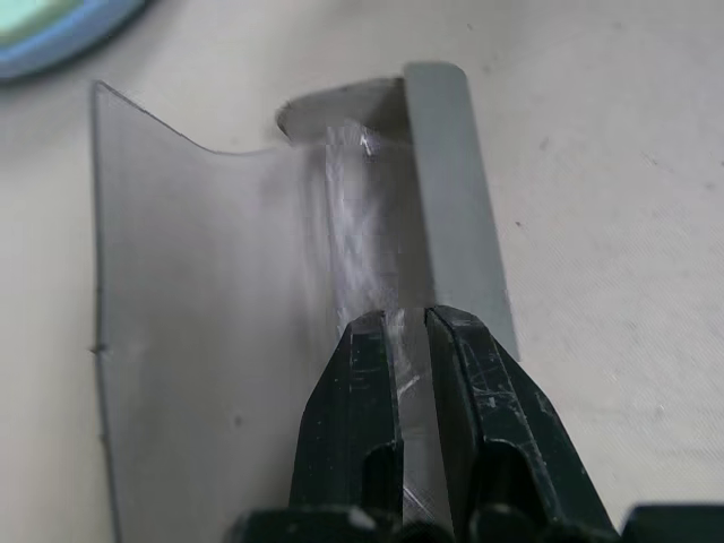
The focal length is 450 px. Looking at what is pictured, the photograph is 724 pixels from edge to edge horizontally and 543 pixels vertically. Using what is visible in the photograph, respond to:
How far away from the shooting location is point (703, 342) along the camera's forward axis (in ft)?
0.422

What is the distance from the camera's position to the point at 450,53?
149 millimetres

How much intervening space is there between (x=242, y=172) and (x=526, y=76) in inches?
3.93

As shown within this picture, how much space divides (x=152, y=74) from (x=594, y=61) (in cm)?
15.7

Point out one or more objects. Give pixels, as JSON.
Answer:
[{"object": "clear glasses", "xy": [365, 243]}]

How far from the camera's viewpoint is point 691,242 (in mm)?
132

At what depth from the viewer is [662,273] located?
132 mm

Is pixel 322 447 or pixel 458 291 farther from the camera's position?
pixel 458 291

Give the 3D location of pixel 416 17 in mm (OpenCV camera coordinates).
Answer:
(19, -89, 154)

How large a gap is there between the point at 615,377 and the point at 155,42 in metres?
0.200

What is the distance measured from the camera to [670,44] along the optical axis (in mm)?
142

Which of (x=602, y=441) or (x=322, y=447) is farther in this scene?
(x=602, y=441)

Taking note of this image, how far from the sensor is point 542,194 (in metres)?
0.140

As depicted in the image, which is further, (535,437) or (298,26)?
(298,26)

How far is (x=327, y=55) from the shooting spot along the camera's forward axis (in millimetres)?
155

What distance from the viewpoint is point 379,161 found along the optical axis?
137mm

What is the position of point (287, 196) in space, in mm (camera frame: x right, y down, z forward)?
(-24, -25, 144)

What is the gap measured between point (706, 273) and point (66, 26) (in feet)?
0.779
